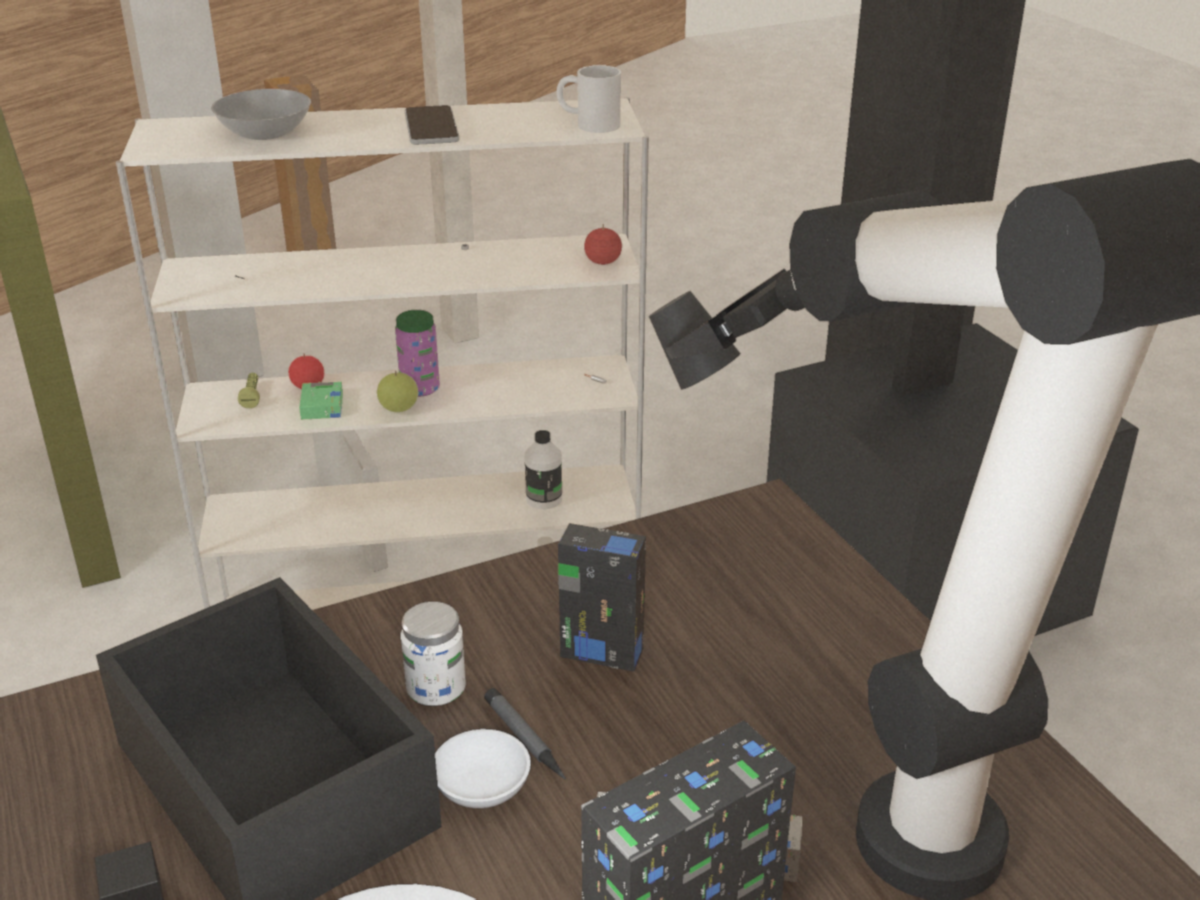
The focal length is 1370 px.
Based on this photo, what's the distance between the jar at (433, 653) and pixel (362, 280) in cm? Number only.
104
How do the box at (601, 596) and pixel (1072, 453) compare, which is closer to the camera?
pixel (1072, 453)
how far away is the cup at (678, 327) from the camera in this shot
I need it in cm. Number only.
152
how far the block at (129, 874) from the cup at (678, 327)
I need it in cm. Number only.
78
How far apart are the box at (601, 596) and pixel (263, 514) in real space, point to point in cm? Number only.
129
